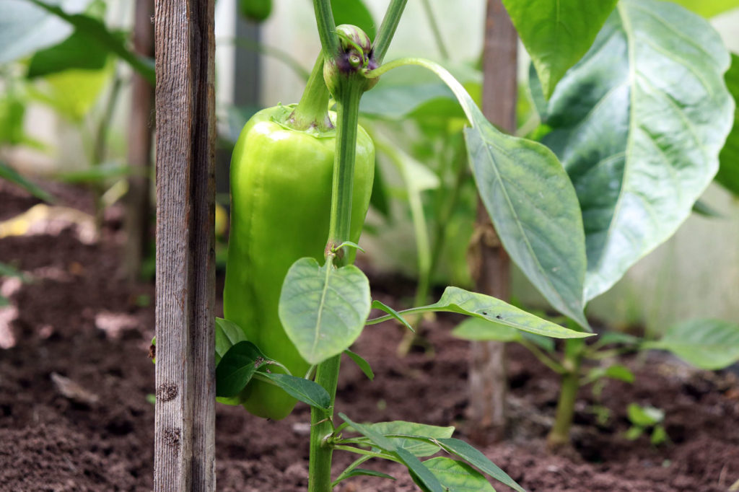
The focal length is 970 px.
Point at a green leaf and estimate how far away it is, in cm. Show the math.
Pixel: (525, 203)
Endpoints: (428, 60), (587, 327)
Size in pixels = √((587 - 428)² + (327 - 60)²) = 311 px
Actual size ≈ 11.7 cm
Distance = focal length × actual size / size in pixels = 970 × 11.7 / 311 = 36.5 cm
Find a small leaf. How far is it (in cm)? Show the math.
Pixel: (493, 313)
Endpoints: (369, 319), (591, 333)
Size in pixels = √((591 - 369)² + (333 - 319)²) = 222 px
Actual size ≈ 8.4 cm
Distance = focal length × actual size / size in pixels = 970 × 8.4 / 222 = 36.7 cm
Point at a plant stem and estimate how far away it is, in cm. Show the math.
Pixel: (344, 166)
Endpoints: (338, 260), (350, 81)
Size in pixels = √((350 - 338)² + (260 - 81)²) = 179 px
Actual size ≈ 6.9 cm
Distance = focal length × actual size / size in pixels = 970 × 6.9 / 179 = 37.4 cm
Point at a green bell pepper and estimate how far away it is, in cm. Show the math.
Pixel: (281, 232)
Endpoints: (250, 411), (289, 108)
Size in pixels = √((289 - 250)² + (411 - 108)²) = 305 px
Actual size ≈ 12.3 cm
Distance = focal length × actual size / size in pixels = 970 × 12.3 / 305 = 39.1 cm
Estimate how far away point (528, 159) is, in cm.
37.7
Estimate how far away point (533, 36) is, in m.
0.415
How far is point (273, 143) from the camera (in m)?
0.379
